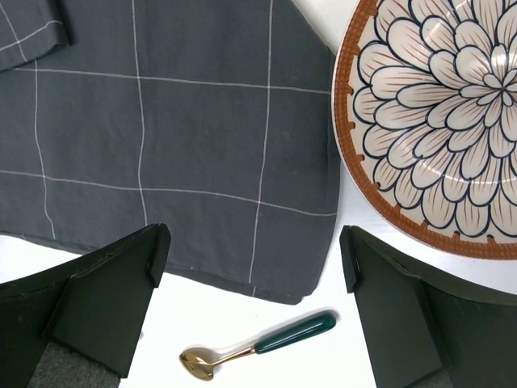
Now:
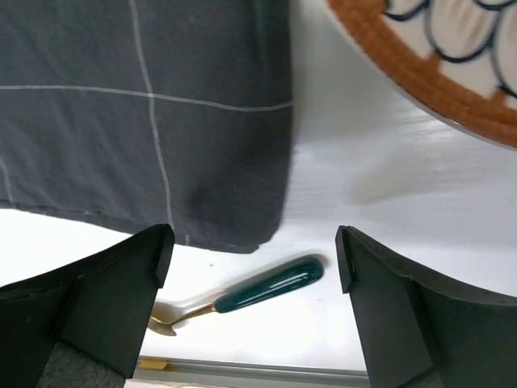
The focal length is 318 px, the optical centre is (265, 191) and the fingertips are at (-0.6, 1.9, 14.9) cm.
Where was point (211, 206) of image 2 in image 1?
[280, 267]
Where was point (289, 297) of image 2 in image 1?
[309, 342]
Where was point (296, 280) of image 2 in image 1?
[316, 328]
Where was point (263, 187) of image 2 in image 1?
[315, 258]
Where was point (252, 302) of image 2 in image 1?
[284, 344]
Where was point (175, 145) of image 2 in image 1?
[267, 230]
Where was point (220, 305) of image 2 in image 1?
[258, 346]
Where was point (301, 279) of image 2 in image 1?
[319, 327]
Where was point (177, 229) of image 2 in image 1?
[252, 282]
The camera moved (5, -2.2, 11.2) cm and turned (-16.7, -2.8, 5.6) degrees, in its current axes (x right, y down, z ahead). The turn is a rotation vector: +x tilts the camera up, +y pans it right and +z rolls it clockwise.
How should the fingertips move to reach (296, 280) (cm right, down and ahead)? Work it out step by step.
Same point in image 1: (316, 328)
Lens distortion: small
Without the rotation = (316, 328) rotated by (16.7, 2.8, -5.6) degrees = (336, 223)
Disparity in y = 223 − 280 = -57 px
Pixels from centre = 223 − 191 = 32 px
Depth = (focal length × move down − pixels from centre × move ahead) / disparity = (318 × (-2.2) − 32 × 11.2) / (-57) = (-699.6 − 358.4) / (-57) = -1058 / (-57) = 18.6 cm
Right of the camera = (x − centre x) × depth / focal length = (296 − 265) × 18.6 / 318 = 1.8 cm
Down from the camera = (y − centre y) × depth / focal length = (280 − 191) × 18.6 / 318 = 5.2 cm
From the fingertips = (right, down, depth) − fingertips = (1.8, 5.2, 18.6) − (-0.6, 1.9, 14.9) = (2.4, 3.3, 3.7) cm
Between the fingers? no
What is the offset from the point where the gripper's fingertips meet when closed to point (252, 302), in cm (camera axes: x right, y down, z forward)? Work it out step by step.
Same point in image 1: (284, 344)
Lens distortion: small
Without the rotation = (284, 344) rotated by (16.7, 2.8, -5.6) degrees = (307, 239)
Disparity in y = 239 − 302 = -63 px
Pixels from centre = 239 − 191 = 48 px
Depth = (focal length × move down − pixels from centre × move ahead) / disparity = (318 × (-2.2) − 48 × 11.2) / (-63) = (-699.6 − 537.6) / (-63) = -1237.2 / (-63) = 19.6 cm
Right of the camera = (x − centre x) × depth / focal length = (252 − 265) × 19.6 / 318 = -0.8 cm
Down from the camera = (y − centre y) × depth / focal length = (302 − 191) × 19.6 / 318 = 6.8 cm
From the fingertips = (right, down, depth) − fingertips = (-0.8, 6.8, 19.6) − (-0.6, 1.9, 14.9) = (-0.2, 4.9, 4.7) cm
Between the fingers? no
